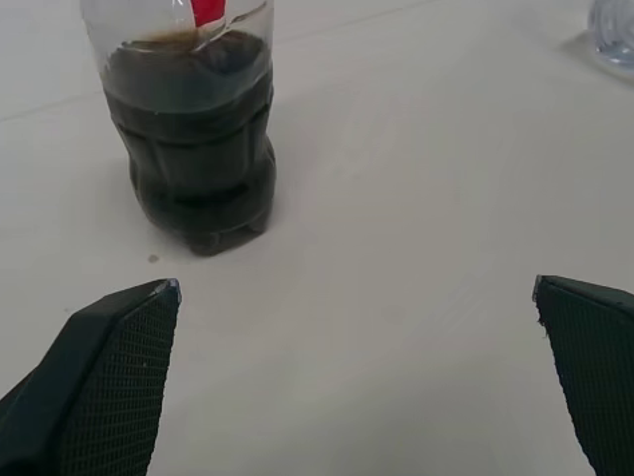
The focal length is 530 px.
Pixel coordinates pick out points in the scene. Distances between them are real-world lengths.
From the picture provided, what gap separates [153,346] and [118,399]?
0.056 ft

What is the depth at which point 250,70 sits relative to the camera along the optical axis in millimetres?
182

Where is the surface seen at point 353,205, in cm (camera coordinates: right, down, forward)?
(1.7, -1.5, 25.1)

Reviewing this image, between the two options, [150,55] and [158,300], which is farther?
[150,55]

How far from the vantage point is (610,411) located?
0.255 ft

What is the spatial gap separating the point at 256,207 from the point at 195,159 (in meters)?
0.040

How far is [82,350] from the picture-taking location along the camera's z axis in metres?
0.068

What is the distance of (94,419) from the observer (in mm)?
64

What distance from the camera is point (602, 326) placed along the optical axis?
0.266 feet

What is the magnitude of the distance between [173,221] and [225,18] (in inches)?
3.39

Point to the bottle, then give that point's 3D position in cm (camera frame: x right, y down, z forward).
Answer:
[193, 123], at (-4.2, -3.9, 18.2)

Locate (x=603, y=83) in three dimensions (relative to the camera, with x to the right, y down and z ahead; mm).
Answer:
(177, -95, 324)

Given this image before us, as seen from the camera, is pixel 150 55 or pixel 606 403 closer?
pixel 606 403

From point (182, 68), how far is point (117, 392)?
12.3cm

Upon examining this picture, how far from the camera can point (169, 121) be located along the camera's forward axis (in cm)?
18.0

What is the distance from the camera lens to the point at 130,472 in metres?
0.073

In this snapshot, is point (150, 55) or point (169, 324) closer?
point (169, 324)

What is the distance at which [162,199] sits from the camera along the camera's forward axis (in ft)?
0.690
